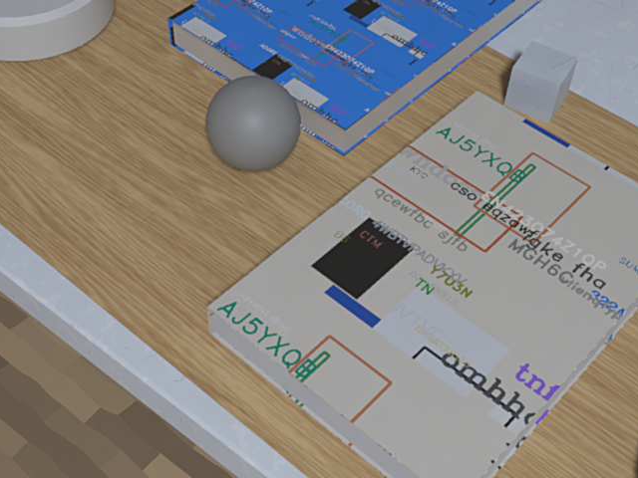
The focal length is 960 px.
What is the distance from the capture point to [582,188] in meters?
0.54

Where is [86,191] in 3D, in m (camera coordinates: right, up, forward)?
(-0.134, 0.027, 0.557)

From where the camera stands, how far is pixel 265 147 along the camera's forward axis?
537mm

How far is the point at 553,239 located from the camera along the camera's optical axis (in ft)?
1.68

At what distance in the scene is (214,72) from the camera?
628 millimetres

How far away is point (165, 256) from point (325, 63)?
6.57 inches

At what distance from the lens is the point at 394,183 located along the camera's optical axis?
0.54m

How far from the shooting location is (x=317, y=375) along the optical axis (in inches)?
17.87

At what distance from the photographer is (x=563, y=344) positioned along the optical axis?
1.541 feet

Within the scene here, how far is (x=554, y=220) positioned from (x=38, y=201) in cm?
29.0

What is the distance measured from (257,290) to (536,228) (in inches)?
6.12

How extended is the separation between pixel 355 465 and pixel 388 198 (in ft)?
0.50

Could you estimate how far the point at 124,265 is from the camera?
52.3cm

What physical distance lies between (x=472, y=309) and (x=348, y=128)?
5.80 inches

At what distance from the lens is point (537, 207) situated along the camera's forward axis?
0.53 m

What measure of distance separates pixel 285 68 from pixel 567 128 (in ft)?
0.60

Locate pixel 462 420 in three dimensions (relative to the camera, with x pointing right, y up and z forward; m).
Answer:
(0.066, -0.084, 0.440)

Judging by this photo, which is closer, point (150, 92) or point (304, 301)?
point (304, 301)

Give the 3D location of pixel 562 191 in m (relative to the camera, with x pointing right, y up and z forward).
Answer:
(0.137, 0.027, 0.537)
